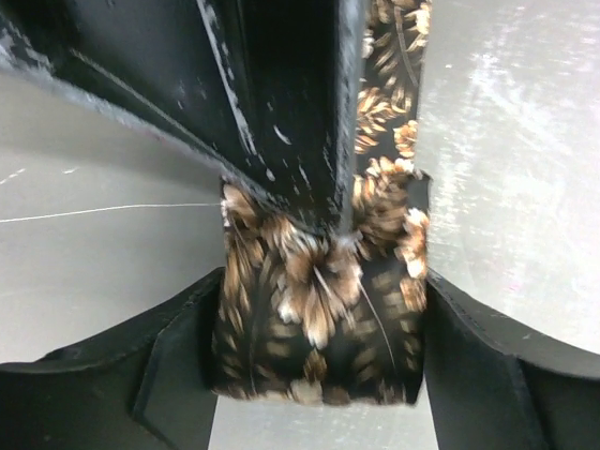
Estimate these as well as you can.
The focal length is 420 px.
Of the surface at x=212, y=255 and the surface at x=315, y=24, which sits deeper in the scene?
surface at x=212, y=255
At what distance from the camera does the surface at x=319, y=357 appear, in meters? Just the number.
0.107
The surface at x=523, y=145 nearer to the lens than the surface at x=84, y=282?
Yes
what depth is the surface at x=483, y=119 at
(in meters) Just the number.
0.137
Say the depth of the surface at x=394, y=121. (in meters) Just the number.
0.123
